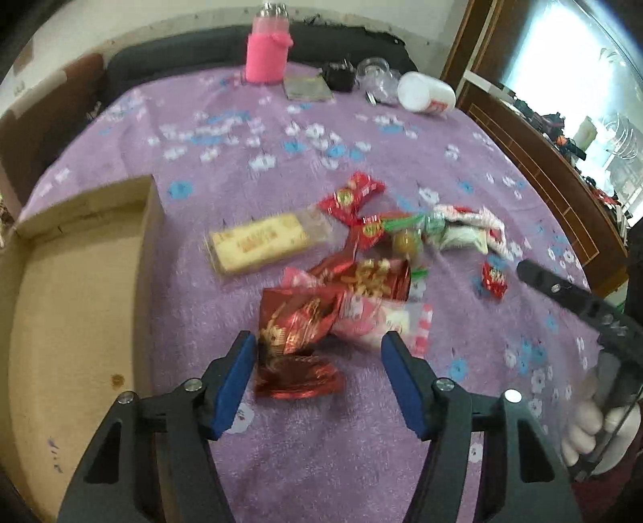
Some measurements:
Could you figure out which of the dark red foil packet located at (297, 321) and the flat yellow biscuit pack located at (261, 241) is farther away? the flat yellow biscuit pack
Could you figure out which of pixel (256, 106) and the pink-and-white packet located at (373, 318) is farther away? pixel (256, 106)
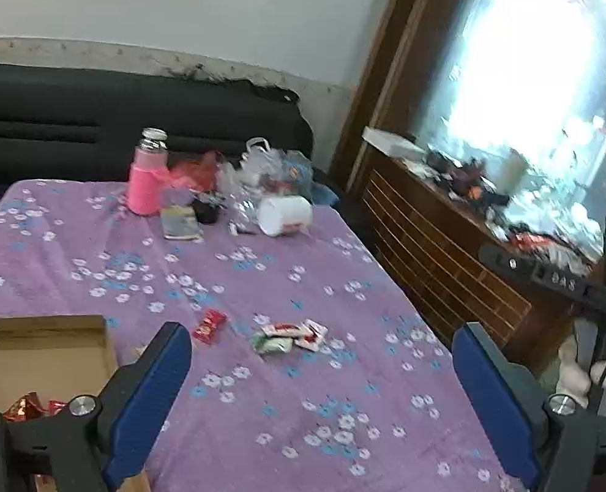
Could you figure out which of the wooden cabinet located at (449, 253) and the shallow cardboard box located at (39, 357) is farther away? the wooden cabinet
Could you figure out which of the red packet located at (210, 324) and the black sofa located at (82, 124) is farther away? the black sofa
